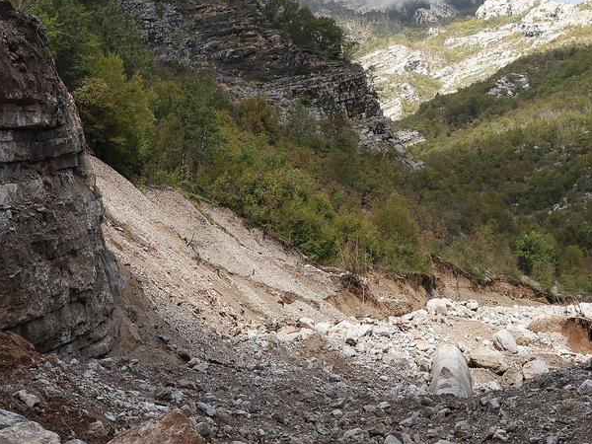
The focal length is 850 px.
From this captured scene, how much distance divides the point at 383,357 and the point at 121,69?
10696 millimetres

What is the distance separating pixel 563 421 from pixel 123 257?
8356 millimetres

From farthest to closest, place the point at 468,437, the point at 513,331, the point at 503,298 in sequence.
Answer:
the point at 503,298, the point at 513,331, the point at 468,437

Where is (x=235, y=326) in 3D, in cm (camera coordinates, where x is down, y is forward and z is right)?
(169, 1495, -93)

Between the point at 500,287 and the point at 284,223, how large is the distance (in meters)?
8.51

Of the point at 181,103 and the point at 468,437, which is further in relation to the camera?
the point at 181,103

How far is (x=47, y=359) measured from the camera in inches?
337

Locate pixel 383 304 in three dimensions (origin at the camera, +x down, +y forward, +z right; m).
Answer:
(2.01, 21.49, 2.23)

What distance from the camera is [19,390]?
22.4ft

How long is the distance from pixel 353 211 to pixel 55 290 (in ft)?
56.7

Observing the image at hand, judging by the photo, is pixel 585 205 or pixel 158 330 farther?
pixel 585 205

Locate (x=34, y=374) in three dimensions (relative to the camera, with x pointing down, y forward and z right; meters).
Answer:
(1.20, 7.67, -2.08)

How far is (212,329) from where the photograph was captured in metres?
14.1

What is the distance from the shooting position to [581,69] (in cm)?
6301

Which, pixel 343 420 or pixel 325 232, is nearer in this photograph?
pixel 343 420

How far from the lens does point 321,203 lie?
80.6 feet

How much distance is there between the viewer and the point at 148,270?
14671 millimetres

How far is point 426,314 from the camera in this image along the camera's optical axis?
736 inches

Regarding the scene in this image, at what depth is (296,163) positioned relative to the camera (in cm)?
3024

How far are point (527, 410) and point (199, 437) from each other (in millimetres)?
5369

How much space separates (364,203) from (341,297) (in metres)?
9.86

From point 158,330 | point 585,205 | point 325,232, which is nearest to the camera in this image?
point 158,330

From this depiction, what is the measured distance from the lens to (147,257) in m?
15.2
